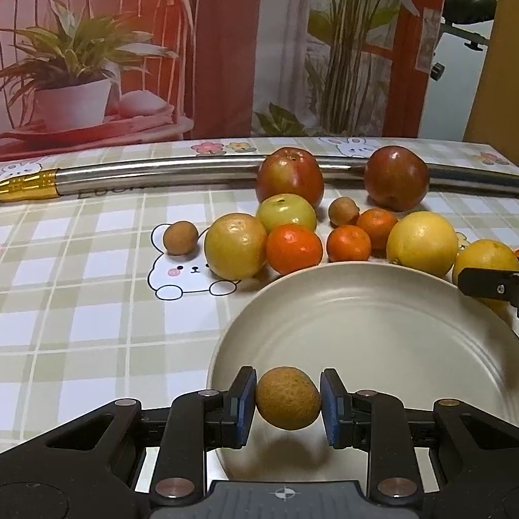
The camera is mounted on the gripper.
Query: Which way in the image, up or down, should the robot move the small orange at (294, 247) to put it at the brown nut-like ball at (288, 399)?
Result: Down.
Query: Based on the image, is the small orange at (294, 247) less than 4.8 cm across? Write 1 for yes and 0 for no.
Result: 1
Query: Moving the small brown fruit at (342, 213) toward the brown nut-like ball: up or down, as seen in the picture?
Result: Down.
Query: in terms of distance from the camera, is the brown nut-like ball farther or closer than the small orange at (294, 247)?
Result: Closer.
Query: The brown nut-like ball is where the small brown fruit at (342, 213) needs to go. Does it have to move closer to the camera or farther from the camera?
Result: Closer.
